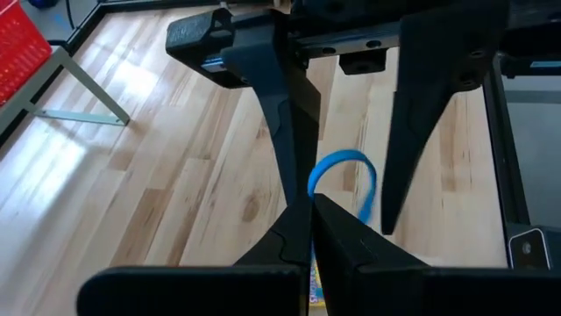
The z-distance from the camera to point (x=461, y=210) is 28.1 cm.
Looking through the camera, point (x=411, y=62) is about 9.7 cm away.
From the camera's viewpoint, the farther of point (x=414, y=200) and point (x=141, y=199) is point (x=141, y=199).
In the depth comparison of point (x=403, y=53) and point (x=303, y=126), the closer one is point (x=403, y=53).
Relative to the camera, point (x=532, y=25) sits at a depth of 11.5 cm.
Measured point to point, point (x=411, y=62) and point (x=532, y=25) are 6.4 cm apart.
